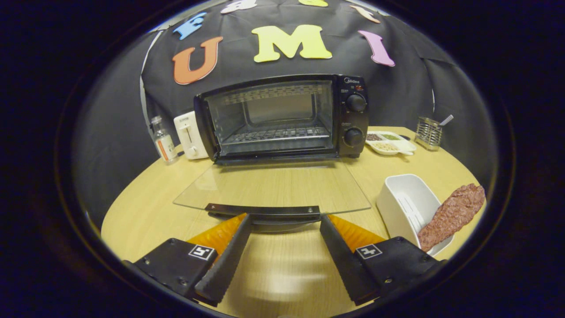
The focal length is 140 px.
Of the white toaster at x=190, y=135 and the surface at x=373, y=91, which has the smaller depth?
The white toaster at x=190, y=135, it seems.
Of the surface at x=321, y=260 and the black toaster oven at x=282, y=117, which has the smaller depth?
The surface at x=321, y=260, it seems.
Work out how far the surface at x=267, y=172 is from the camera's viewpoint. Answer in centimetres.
It's about 29.2 cm away.
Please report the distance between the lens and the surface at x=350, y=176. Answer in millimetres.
That's 243 mm.
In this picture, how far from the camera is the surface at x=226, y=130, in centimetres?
Approximately 33.0 cm.
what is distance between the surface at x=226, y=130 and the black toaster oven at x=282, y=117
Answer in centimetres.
~21.0 cm
